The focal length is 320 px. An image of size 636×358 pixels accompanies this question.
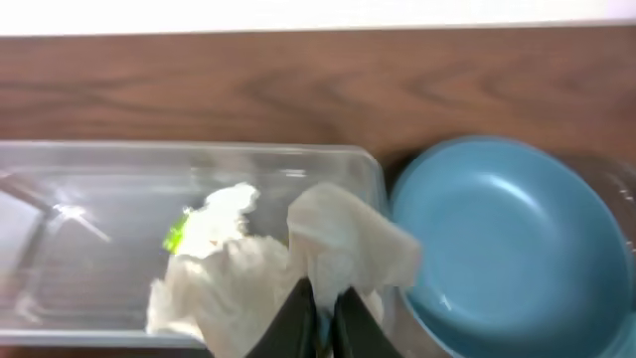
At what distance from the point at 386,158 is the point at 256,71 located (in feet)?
0.63

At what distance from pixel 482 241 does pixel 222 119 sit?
305mm

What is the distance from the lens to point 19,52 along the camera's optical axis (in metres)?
0.40

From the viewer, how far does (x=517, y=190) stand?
0.33 meters

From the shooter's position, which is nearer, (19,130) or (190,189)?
(190,189)

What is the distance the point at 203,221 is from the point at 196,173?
9.1 centimetres

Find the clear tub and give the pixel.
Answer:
[60, 170]

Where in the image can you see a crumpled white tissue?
(342,239)

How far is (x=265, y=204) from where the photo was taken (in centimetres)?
31.5

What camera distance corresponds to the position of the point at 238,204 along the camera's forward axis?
10.21 inches

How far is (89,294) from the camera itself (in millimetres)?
286

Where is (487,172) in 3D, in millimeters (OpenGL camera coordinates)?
(172, 7, -332)

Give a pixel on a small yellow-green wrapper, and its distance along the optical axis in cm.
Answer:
(176,236), 27.1 cm

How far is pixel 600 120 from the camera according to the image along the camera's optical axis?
38.0cm

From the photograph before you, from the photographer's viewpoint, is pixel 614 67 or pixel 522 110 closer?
pixel 522 110

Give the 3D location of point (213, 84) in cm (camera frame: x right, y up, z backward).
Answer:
(-13.0, 11.5, -38.9)

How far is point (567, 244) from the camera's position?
0.974 feet

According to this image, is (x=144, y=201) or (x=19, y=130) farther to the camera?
(x=19, y=130)

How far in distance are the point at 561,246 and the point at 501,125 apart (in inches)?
5.75

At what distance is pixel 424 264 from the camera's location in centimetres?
30.4
